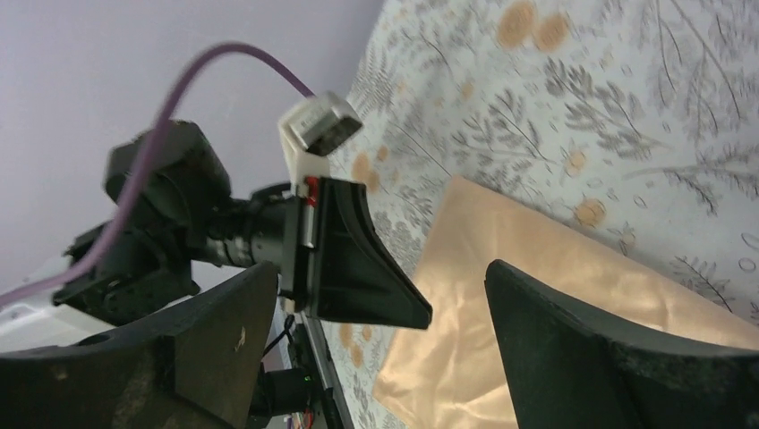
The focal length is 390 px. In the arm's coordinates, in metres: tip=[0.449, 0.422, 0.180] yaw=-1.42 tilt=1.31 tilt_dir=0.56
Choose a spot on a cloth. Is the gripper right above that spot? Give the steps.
Cloth: at (575, 102)
Going straight down, the gripper lands at: (604, 278)
Offset right in the image ~ -0.007 m
Offset up in the image ~ 0.123 m
Image right, in the arm's axes = (cos(yaw), sin(yaw)) = (cos(-1.42), sin(-1.42)) = (0.150, -0.989)
Image up, in the arm's axes = (-sin(yaw), cos(yaw)) = (0.989, 0.150)
Move = offset right * image right + offset up * image up = -0.007 * (0.150, -0.989) + 0.123 * (0.989, 0.150) = (0.121, 0.025) m
New position = tip + move = (0.449, 0.422) + (0.121, 0.025) = (0.570, 0.447) m
Length of the move = sqrt(0.121**2 + 0.025**2) = 0.124 m
Lined up (within 0.02 m)? 0.124 >= 0.02, so no
